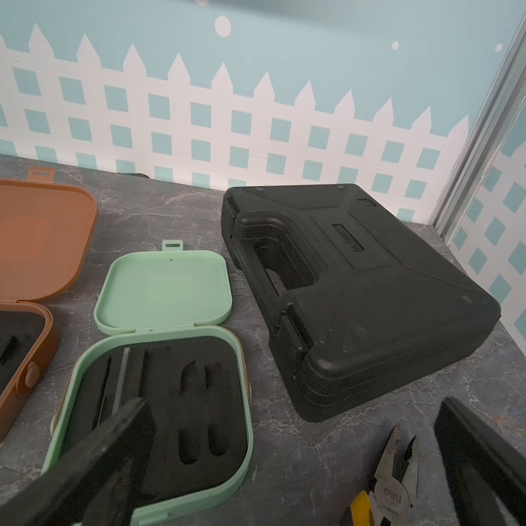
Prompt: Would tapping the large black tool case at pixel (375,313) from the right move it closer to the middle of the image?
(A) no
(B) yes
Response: B

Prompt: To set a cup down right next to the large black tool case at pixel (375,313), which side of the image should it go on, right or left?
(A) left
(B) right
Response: B

